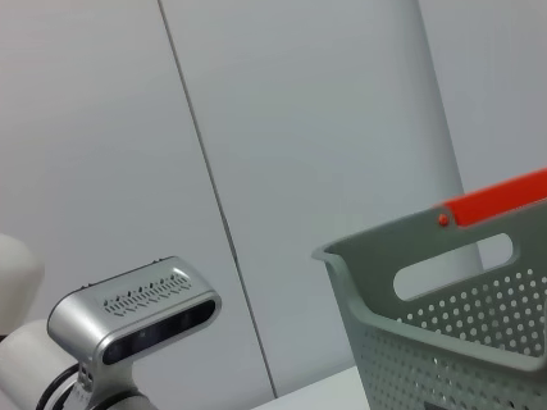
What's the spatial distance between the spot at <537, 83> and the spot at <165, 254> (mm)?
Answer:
About 418 mm
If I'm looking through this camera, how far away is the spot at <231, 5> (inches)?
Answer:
About 33.4 in
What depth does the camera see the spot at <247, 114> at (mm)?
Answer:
About 863 mm
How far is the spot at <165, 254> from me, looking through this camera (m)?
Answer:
About 0.839 m
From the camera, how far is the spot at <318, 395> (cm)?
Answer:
About 83.1 cm
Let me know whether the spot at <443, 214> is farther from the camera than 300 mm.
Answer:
Yep
